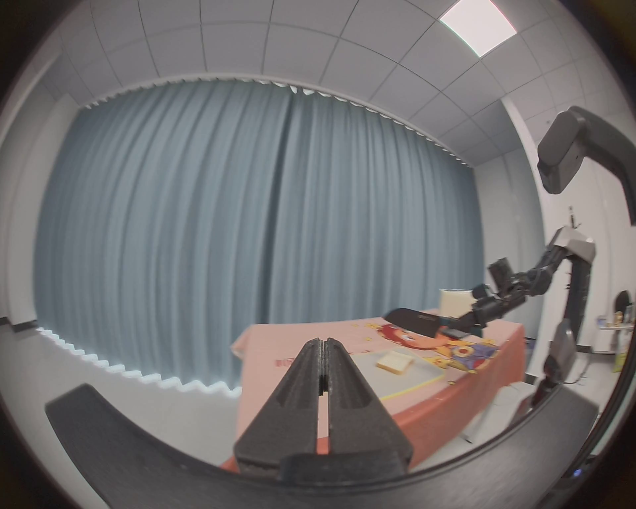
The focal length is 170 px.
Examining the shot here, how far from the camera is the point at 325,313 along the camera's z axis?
1.294 metres

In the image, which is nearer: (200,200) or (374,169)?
(200,200)

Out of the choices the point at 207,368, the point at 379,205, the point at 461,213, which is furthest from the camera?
the point at 461,213

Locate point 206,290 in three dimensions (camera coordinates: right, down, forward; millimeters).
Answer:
(-772, 251, 1053)

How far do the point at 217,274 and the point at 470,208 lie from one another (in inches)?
130.86

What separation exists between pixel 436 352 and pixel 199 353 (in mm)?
1441

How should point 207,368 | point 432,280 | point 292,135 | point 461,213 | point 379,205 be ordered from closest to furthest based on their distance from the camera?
point 207,368, point 292,135, point 379,205, point 432,280, point 461,213

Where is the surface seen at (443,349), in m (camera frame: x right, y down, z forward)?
(0.418, 0.318, 0.451)

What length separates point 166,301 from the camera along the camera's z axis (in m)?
0.965

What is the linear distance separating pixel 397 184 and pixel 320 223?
963mm

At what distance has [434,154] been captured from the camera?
6.214 feet

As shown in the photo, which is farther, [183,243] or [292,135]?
[292,135]

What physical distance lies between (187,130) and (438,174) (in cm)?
281.2

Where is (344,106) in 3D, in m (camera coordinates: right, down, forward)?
(0.298, -1.644, 1.539)

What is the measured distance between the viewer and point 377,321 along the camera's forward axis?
0.796 meters

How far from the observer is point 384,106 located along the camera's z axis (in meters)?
1.611

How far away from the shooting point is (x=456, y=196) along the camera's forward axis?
6.455 feet

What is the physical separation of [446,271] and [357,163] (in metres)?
1.606

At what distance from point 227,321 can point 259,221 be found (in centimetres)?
73.5

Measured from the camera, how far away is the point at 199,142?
1071mm

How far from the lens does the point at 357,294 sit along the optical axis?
1.383 metres

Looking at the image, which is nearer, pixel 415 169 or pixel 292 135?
pixel 292 135

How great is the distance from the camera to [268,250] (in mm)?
1190
